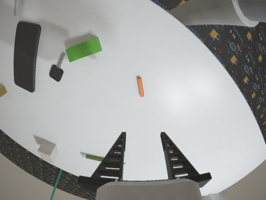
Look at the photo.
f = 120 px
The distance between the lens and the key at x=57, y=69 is 18.9 cm.
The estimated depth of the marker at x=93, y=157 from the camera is 30.8 cm.
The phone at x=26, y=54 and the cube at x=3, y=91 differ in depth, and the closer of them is the phone.
